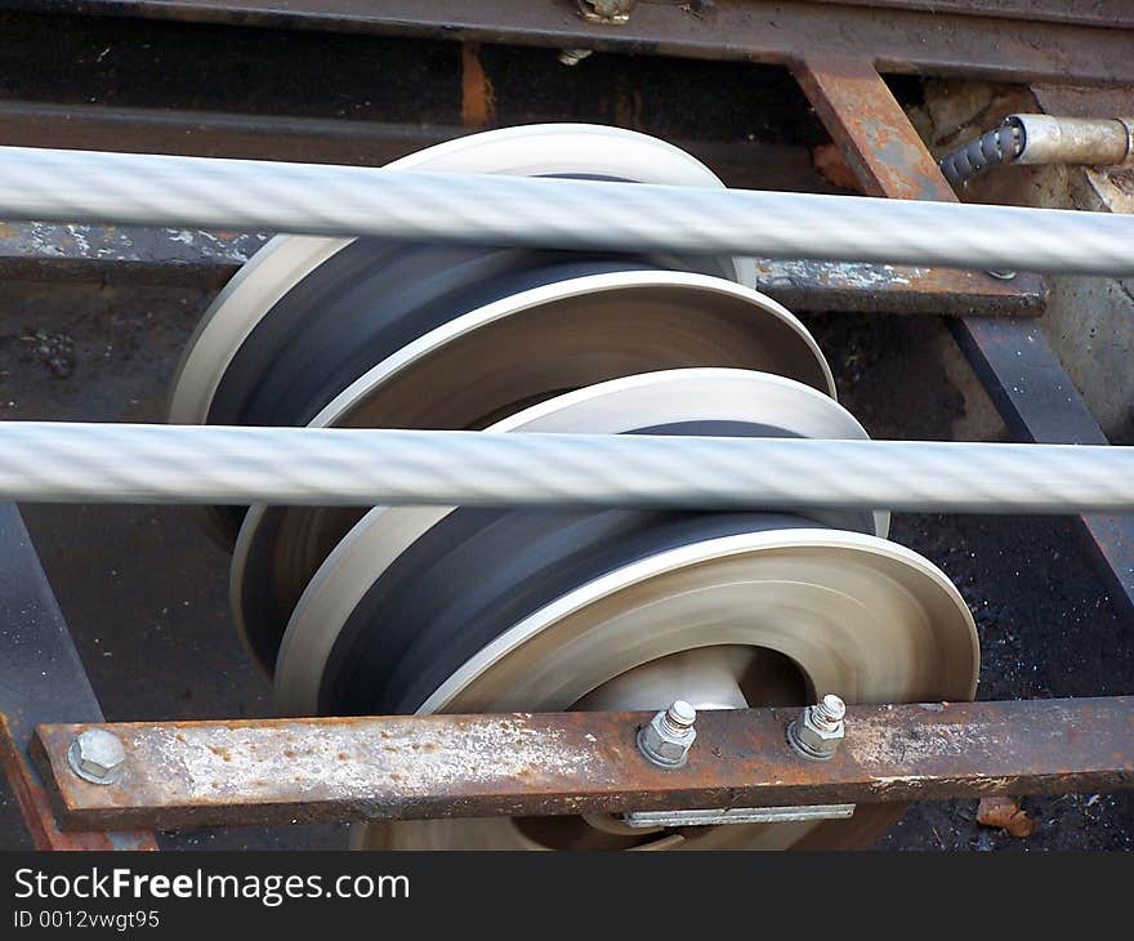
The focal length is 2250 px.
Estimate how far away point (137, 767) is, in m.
0.91
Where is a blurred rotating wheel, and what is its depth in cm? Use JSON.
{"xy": [626, 612], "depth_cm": 98.8}
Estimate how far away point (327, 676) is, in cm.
104.6
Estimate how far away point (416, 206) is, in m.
0.89
